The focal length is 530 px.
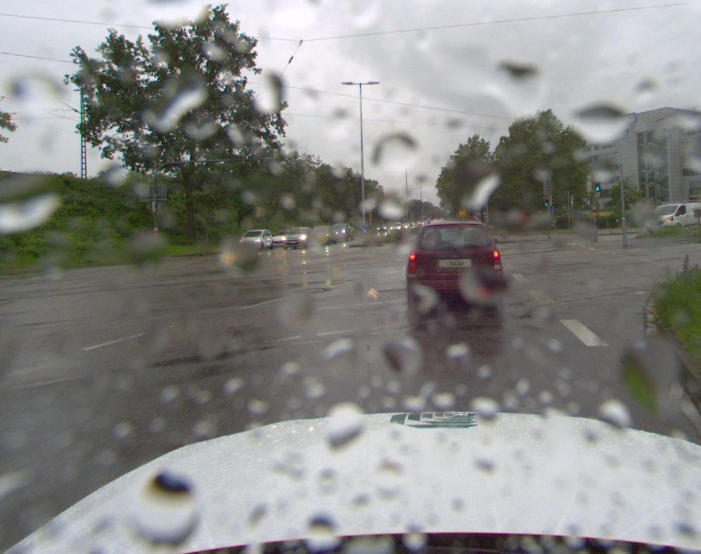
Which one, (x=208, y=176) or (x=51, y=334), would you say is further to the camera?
(x=208, y=176)

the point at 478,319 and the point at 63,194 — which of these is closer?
the point at 478,319

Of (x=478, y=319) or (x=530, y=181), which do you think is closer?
(x=478, y=319)

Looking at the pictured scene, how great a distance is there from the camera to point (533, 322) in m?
7.39

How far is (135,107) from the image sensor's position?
43054 mm

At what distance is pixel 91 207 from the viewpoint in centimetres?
4467

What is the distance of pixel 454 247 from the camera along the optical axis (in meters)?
8.16

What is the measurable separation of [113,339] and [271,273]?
8.89 metres

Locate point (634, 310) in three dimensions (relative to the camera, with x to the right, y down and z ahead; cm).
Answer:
(443, 53, 772)

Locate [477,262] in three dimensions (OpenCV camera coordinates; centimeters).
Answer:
(203, -23, 809)

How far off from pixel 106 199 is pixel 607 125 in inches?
1643

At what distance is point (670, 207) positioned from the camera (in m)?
32.1

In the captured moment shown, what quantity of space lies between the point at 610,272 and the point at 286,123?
41.1 metres

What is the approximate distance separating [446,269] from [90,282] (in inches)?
518

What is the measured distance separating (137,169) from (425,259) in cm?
5013

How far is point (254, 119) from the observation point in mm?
49423

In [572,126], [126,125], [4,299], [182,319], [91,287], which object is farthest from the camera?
[572,126]

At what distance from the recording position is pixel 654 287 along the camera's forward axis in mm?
7072

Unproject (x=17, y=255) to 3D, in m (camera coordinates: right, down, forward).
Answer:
(-15.53, -1.20, 27.92)

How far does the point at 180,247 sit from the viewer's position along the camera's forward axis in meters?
41.3

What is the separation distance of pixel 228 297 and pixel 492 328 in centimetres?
600

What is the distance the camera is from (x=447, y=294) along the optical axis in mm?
8186

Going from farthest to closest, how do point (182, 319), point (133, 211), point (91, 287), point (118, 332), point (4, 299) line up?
point (133, 211) → point (91, 287) → point (4, 299) → point (182, 319) → point (118, 332)
